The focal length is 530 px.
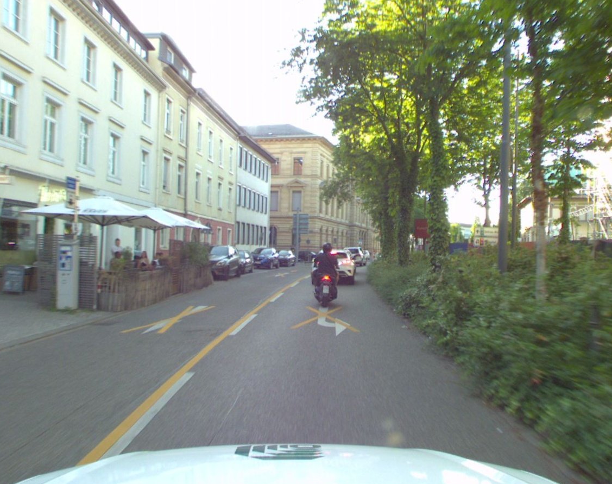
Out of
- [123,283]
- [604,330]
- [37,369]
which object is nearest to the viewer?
[604,330]

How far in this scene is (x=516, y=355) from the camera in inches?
213

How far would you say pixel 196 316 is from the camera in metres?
12.0

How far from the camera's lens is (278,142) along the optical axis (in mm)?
72164

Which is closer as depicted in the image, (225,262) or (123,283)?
(123,283)

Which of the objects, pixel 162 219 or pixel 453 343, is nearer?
pixel 453 343

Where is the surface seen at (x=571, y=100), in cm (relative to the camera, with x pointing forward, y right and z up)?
(750, 358, 191)

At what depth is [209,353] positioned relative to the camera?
7595mm

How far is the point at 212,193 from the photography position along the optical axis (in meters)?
39.0

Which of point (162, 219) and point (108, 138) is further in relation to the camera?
point (108, 138)

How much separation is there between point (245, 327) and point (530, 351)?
6190mm

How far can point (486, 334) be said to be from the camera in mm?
6001

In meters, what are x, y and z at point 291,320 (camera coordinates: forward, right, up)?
(11.22, -0.37, -1.65)

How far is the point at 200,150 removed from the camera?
36027 millimetres

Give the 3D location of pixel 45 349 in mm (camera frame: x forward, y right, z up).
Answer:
(7973, -4125, -1652)

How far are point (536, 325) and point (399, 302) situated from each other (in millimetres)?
5749

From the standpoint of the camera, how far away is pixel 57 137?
1797cm

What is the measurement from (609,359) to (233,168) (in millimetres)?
42667

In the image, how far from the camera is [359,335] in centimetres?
924

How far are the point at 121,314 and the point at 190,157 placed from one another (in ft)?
73.9

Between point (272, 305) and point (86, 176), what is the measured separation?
413 inches

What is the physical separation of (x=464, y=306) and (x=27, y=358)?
21.0ft

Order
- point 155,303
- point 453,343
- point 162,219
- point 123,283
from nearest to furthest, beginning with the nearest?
point 453,343
point 123,283
point 155,303
point 162,219
